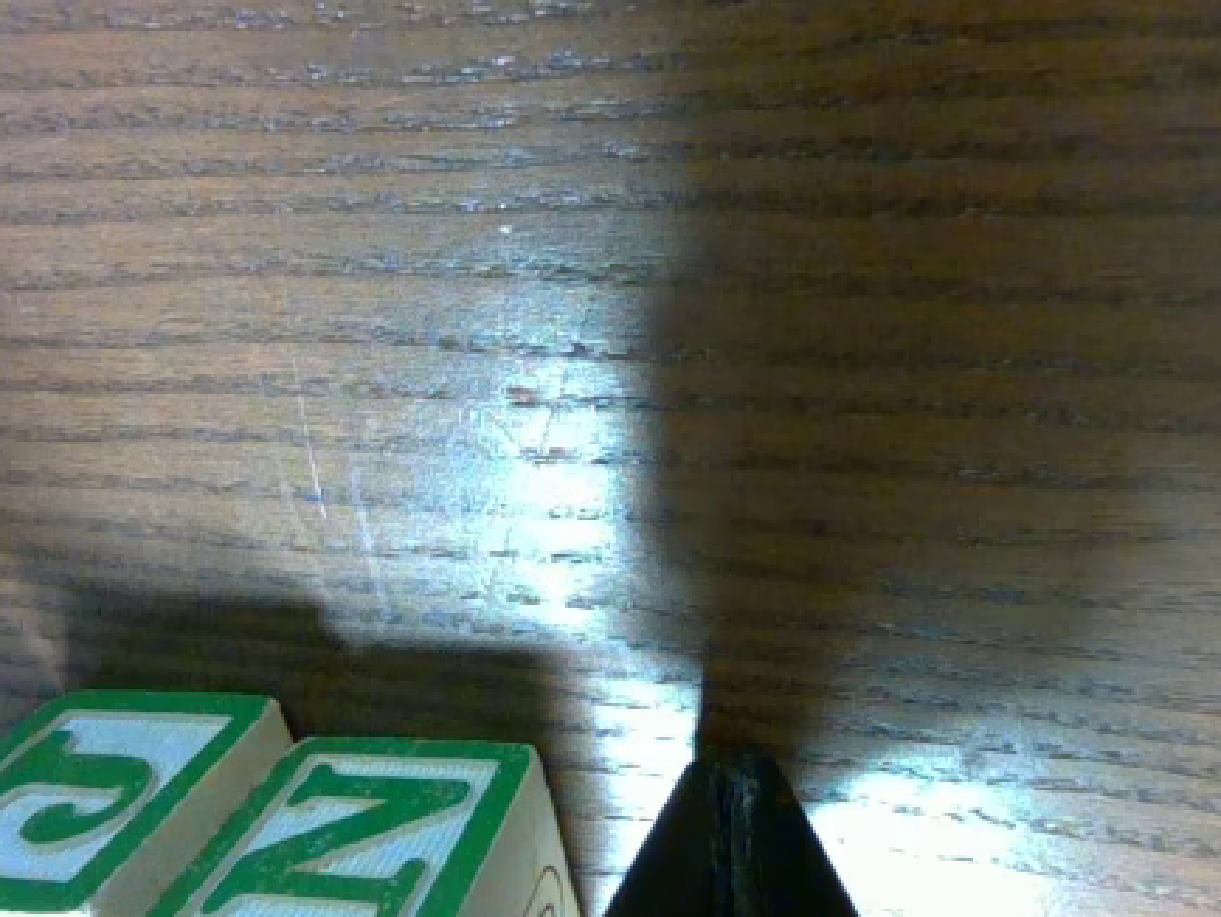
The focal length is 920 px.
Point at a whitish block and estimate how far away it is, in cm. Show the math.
Pixel: (372, 895)
Opposite edges: (187, 874), (566, 874)
Apparent size = 566 − 187 = 379 px
Physical size ≈ 3.6 cm
Distance = focal length × physical size / apparent size = 920 × 3.6 / 379 = 8.7 cm
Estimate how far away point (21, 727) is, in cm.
9.8
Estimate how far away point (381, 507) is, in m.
0.086
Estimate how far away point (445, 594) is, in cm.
9.0
